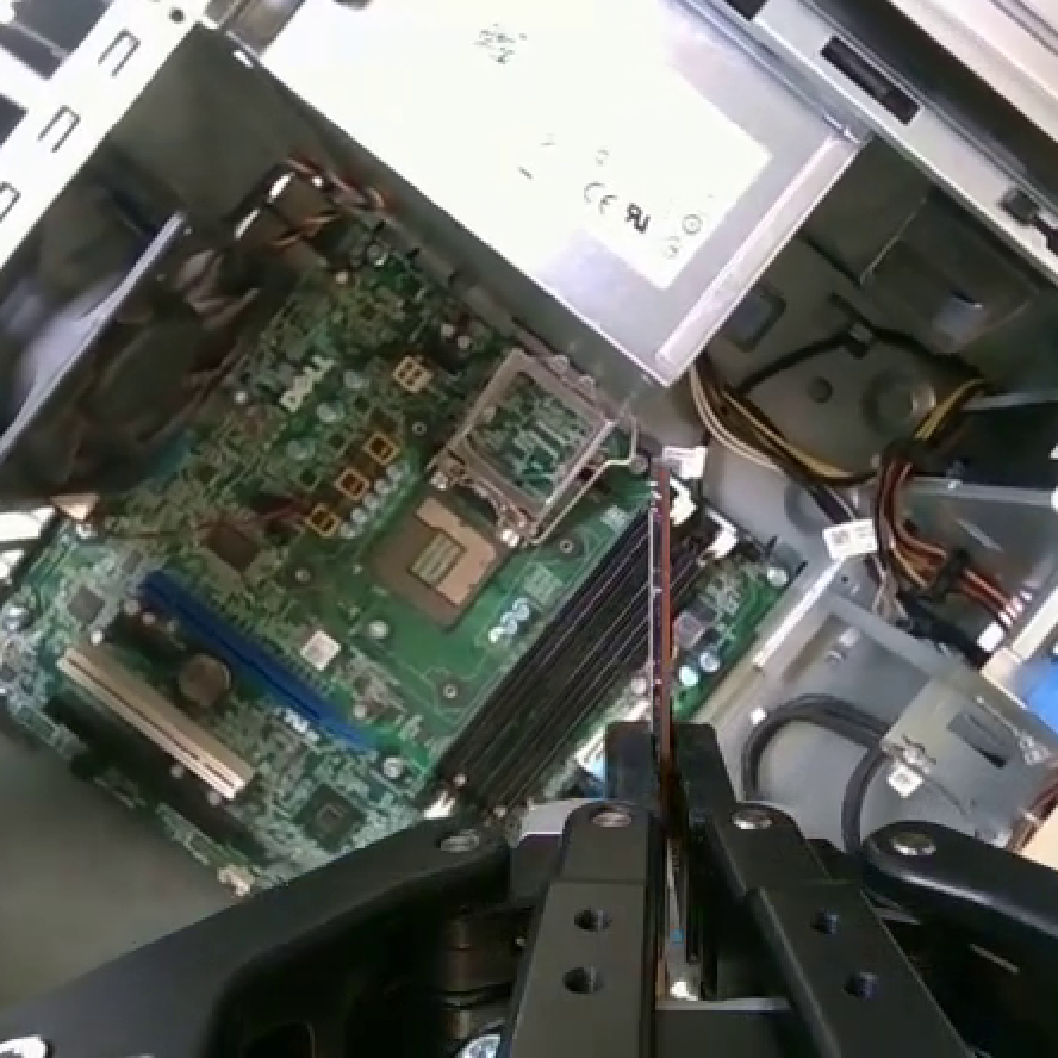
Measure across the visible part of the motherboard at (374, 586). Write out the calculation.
Actual span ≈ 24.9 cm
Edges: (178, 841), (552, 356)
Span in the image = √((552 - 178)² + (841 - 356)²) = 612 px
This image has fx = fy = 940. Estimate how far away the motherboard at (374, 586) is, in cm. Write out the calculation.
Depth = focal length · actual span / span in the image = 940 · 24.9 / 612 = 38.2 cm
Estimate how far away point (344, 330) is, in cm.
37.2
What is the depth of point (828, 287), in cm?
38.5
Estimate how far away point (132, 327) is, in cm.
25.1
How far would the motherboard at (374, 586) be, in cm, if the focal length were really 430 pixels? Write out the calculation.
Depth = focal length · actual span / span in the image = 430 · 24.9 / 612 = 17.5 cm
